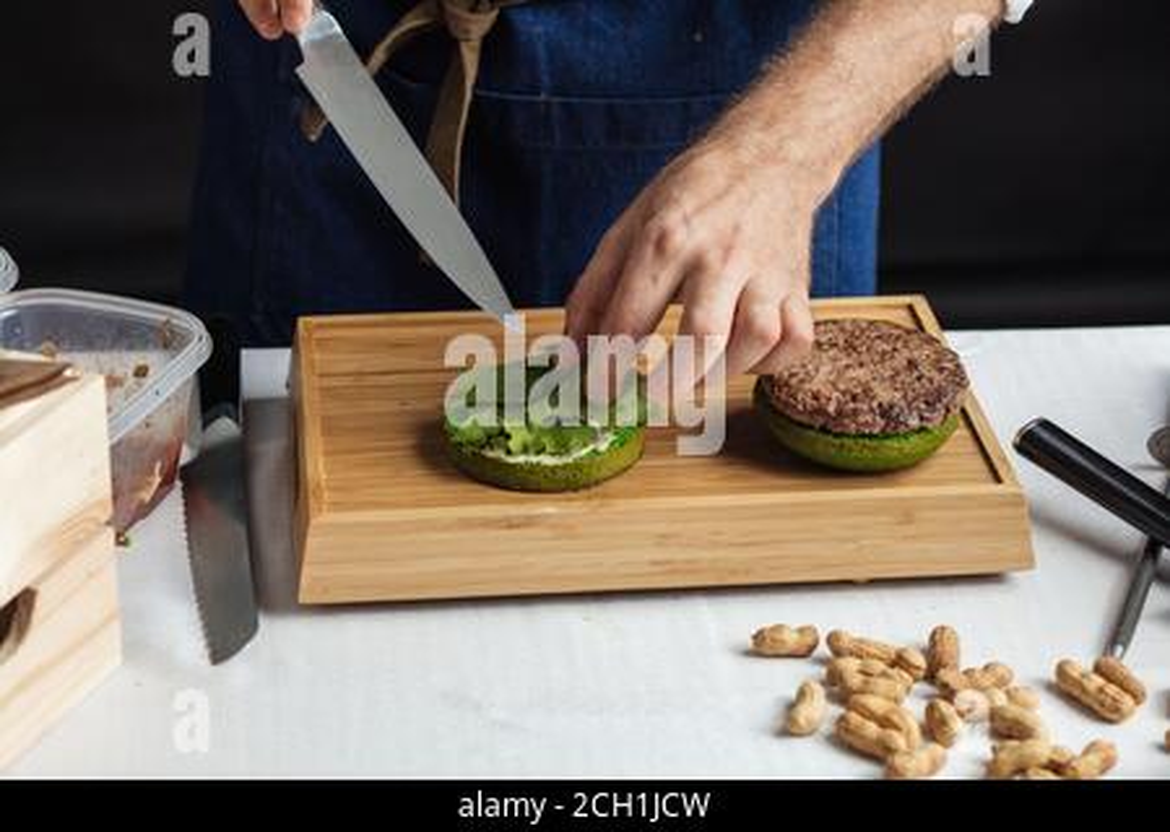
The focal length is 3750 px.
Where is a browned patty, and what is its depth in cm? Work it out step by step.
Position in the image: (869, 380)
Opposite edges: (765, 383), (965, 375)
Apparent size = sqrt((965 - 765)^2 + (383 - 375)^2) = 200 px
True size: about 11.0 cm
Distance = focal length * true size / apparent size = 3750 * 11.0 / 200 = 206.2 cm
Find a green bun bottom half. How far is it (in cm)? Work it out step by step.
Position in the image: (854, 443)
Opposite edges: (768, 427), (934, 451)
Apparent size = sqrt((934 - 768)^2 + (451 - 427)^2) = 168 px
True size: about 9.1 cm
Distance = focal length * true size / apparent size = 3750 * 9.1 / 168 = 203.1 cm
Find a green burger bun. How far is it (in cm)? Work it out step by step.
Position in the image: (544, 443)
Opposite edges: (443, 435), (643, 445)
Apparent size = sqrt((643 - 443)^2 + (445 - 435)^2) = 200 px
True size: about 10.8 cm
Distance = focal length * true size / apparent size = 3750 * 10.8 / 200 = 202.5 cm
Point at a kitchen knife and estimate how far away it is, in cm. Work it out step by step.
Position in the image: (222, 513)
Opposite edges: (209, 323), (222, 661)
Apparent size = sqrt((222 - 209)^2 + (661 - 323)^2) = 338 px
True size: about 18.6 cm
Distance = focal length * true size / apparent size = 3750 * 18.6 / 338 = 206.4 cm
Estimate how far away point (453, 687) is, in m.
1.95
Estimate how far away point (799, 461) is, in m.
2.07
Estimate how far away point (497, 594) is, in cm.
201.5
